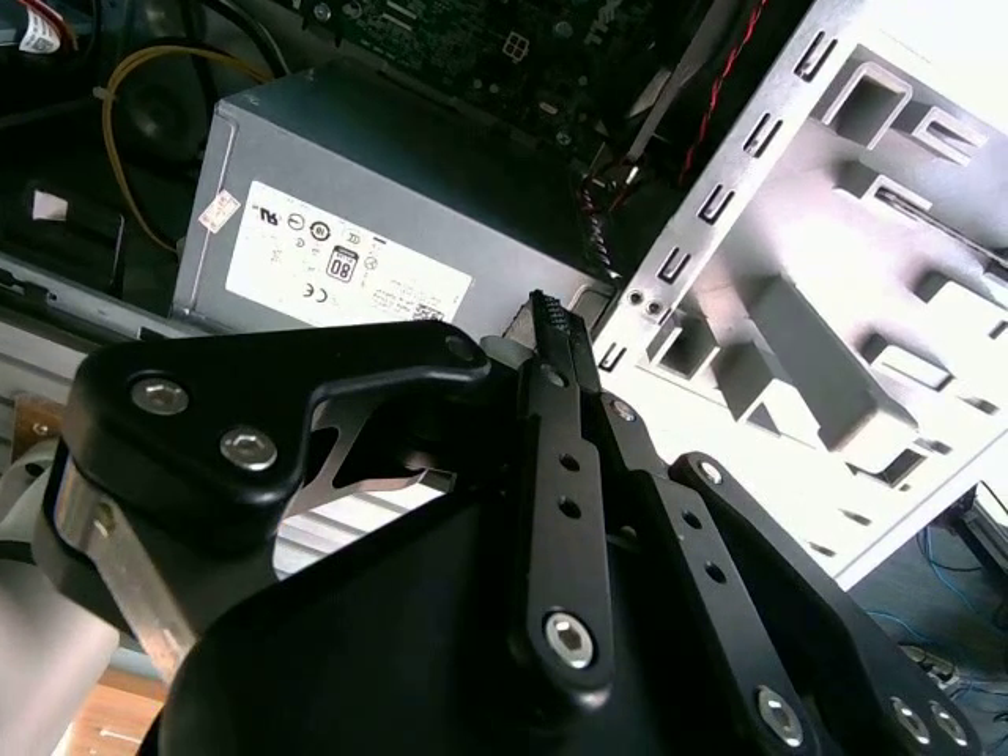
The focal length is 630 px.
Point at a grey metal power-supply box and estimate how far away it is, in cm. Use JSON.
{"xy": [355, 203], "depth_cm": 20.2}
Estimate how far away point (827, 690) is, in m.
0.084
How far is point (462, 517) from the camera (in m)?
0.087
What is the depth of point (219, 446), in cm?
7.4
